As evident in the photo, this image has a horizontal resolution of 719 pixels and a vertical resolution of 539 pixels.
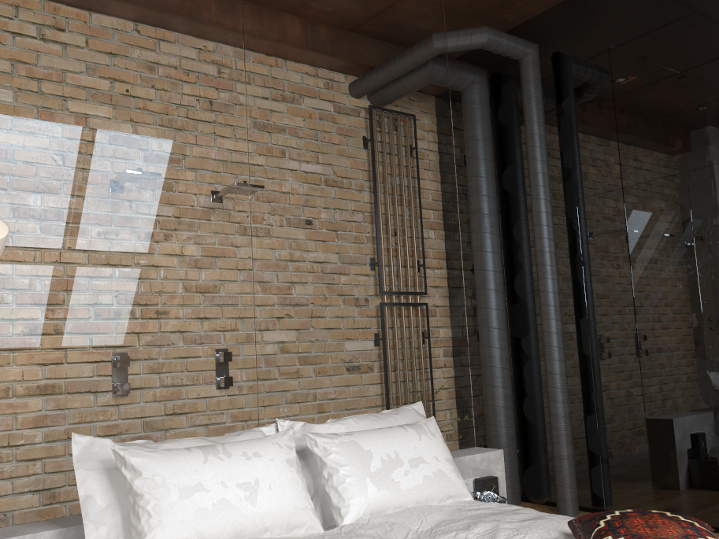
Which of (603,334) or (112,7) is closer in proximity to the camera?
(112,7)

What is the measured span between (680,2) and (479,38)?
1163 mm

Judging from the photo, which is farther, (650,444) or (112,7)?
(650,444)

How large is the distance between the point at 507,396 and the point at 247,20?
2.93 m

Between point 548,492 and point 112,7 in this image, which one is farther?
point 548,492

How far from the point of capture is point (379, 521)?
8.80ft

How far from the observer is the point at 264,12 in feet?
11.7

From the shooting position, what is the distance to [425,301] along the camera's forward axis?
3.95 m

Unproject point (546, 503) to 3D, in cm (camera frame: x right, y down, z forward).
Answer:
(126, 158, 470)

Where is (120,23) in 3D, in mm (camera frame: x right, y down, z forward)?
(-1048, -1079, 3089)

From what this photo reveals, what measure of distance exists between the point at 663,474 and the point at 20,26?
401cm

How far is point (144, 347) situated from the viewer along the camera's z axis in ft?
9.68

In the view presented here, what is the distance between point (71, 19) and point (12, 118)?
52cm

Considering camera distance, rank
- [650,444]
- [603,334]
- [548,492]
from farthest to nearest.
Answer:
[548,492] > [603,334] > [650,444]

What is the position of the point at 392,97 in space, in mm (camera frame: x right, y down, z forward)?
(189, -981, 4010)

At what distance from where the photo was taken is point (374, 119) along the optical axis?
12.8ft

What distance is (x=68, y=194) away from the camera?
2850mm

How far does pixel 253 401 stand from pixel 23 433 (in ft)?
3.21

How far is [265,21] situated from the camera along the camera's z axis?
355 centimetres

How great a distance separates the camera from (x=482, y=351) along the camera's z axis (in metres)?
4.86

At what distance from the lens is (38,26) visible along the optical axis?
287 cm

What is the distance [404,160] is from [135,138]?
1.56 meters

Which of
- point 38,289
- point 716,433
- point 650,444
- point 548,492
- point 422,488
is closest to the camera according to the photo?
point 38,289
